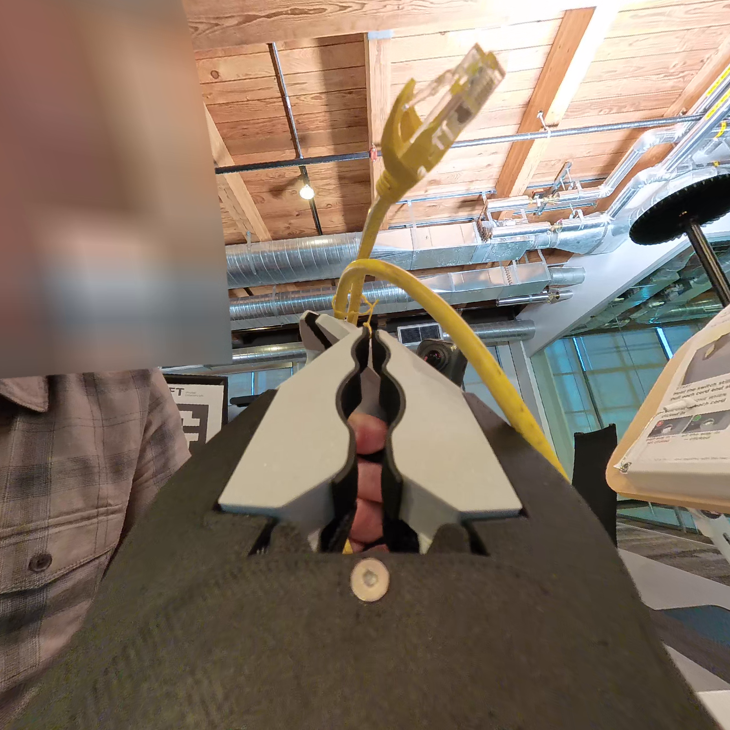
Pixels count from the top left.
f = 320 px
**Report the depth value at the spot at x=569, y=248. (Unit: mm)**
The depth is 3163 mm.

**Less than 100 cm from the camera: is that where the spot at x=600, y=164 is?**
No.

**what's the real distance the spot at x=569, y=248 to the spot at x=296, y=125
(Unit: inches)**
Somewhere around 109.2 in.

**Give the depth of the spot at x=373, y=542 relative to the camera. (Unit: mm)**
About 176 mm.

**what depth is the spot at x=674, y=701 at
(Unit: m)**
The camera is 0.041 m from the spot at x=674, y=701.

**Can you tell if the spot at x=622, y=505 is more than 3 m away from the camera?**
Yes.

